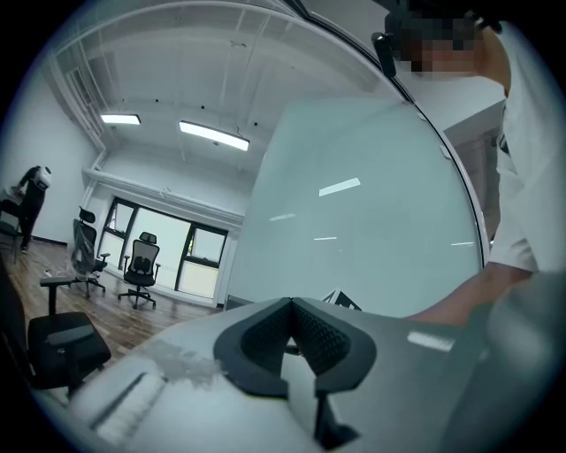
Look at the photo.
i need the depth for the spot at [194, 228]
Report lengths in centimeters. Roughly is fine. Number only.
265

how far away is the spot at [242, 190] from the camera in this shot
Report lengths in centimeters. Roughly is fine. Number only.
301

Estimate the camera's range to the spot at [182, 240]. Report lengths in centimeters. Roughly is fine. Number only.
251

